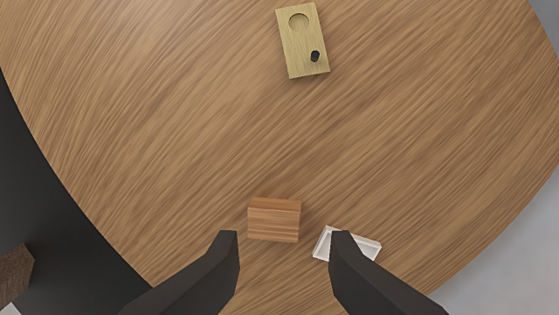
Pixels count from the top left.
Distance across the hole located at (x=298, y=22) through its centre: 0.02 meters
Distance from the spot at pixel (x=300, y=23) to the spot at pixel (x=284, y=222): 0.22 meters
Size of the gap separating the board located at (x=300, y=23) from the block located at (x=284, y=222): 0.14 meters
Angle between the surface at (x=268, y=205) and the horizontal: 89°
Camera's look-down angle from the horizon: 76°
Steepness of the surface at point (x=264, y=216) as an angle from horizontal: 0°
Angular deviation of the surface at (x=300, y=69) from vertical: 90°
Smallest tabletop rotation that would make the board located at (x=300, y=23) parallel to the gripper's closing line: 79°
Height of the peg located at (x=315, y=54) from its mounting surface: 0.03 meters
